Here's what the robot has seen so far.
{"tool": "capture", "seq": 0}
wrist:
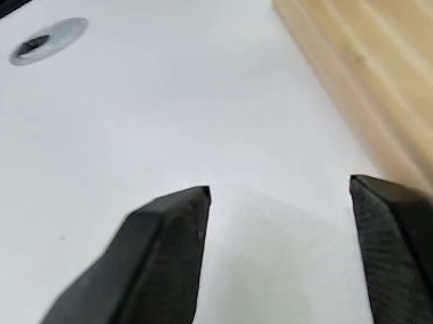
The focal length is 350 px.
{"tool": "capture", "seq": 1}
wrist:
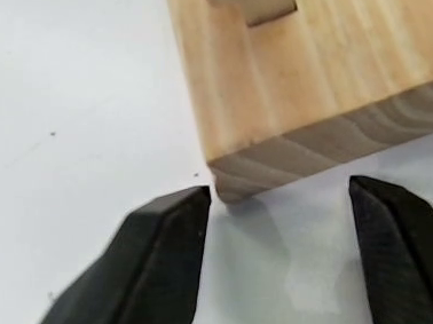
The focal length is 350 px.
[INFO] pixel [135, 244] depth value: 7 cm.
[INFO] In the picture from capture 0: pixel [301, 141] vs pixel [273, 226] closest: Pixel [273, 226].
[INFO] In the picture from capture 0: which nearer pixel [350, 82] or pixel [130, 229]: Pixel [130, 229].
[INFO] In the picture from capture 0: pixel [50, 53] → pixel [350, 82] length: 25 cm.
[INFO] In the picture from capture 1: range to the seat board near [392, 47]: 8 cm.
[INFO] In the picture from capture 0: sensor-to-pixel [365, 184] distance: 8 cm.
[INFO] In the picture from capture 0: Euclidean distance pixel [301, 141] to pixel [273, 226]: 4 cm.
